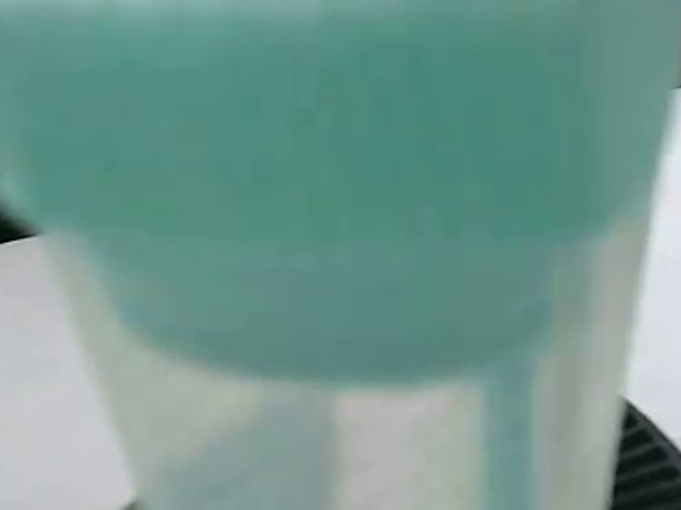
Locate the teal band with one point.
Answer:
(326, 169)

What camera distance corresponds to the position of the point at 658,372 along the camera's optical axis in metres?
0.297

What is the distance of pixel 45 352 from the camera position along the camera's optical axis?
0.382 metres

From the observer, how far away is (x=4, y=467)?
1.061 feet

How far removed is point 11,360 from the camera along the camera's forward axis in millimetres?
383

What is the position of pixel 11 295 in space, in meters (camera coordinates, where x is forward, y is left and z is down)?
(0.430, 0.170, 0.021)

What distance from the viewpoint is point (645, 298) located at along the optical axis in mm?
333

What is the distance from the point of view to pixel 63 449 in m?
0.325

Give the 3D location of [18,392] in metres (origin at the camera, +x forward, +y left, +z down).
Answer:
(0.362, 0.139, 0.060)

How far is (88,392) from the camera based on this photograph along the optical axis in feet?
1.155

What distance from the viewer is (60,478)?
0.313m
